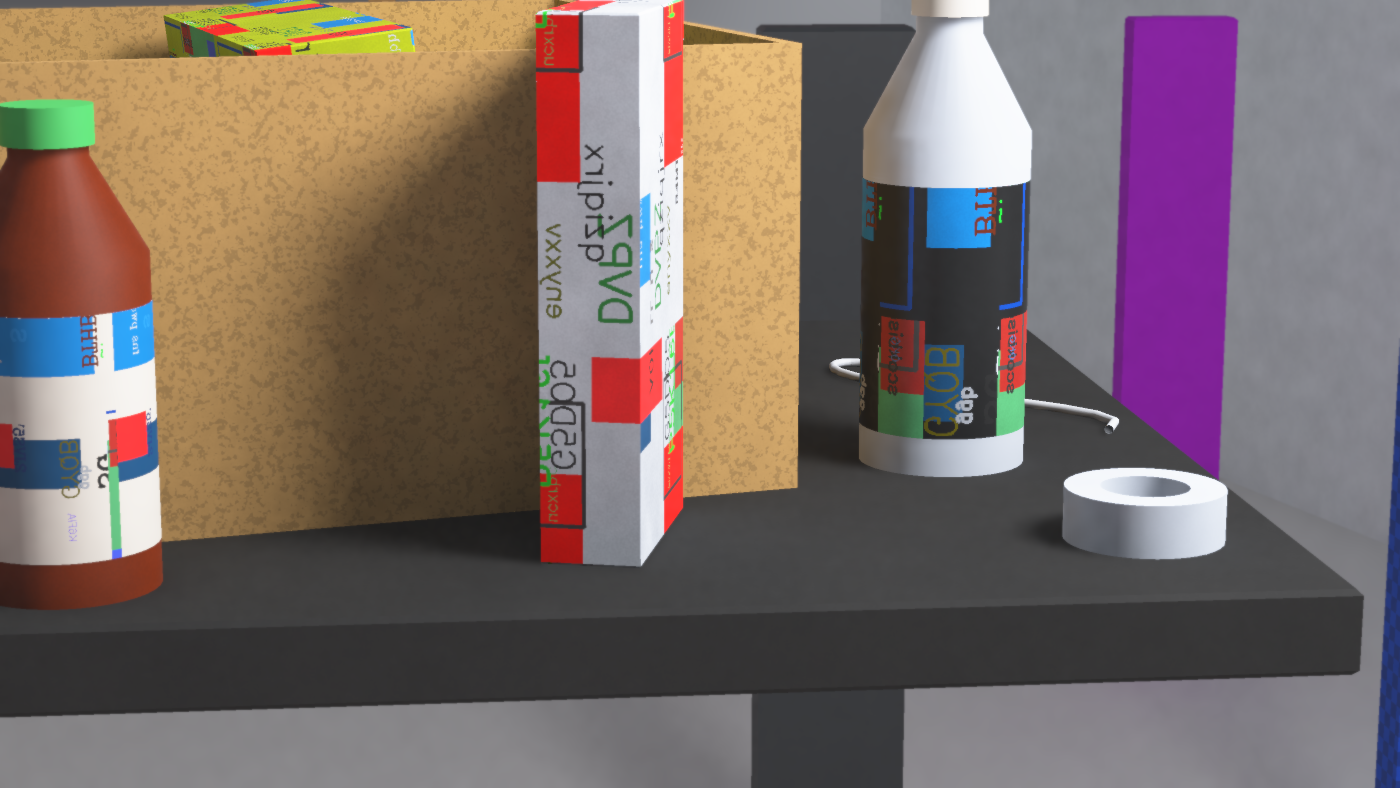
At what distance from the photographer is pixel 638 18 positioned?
883 millimetres

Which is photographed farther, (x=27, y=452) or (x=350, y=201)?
(x=350, y=201)

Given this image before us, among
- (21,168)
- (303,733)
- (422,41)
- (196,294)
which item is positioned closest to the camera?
(21,168)

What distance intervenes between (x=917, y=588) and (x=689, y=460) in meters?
0.15

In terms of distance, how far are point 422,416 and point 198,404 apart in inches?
3.21

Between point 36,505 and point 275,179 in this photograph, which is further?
point 275,179

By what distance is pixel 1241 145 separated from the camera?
4667mm

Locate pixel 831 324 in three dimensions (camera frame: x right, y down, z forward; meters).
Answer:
(0.068, -0.036, 1.384)

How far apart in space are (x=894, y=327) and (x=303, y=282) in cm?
23.7

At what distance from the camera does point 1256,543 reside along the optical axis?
0.96 metres

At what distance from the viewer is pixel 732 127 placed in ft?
3.28

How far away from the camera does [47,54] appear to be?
3.922ft

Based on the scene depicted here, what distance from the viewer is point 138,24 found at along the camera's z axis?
3.959 ft

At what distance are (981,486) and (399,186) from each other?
0.26 m

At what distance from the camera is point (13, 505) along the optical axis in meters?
0.86

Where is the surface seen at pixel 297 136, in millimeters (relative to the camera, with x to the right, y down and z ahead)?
(-141, -90, 944)

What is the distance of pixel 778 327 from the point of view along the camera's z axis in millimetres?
1021
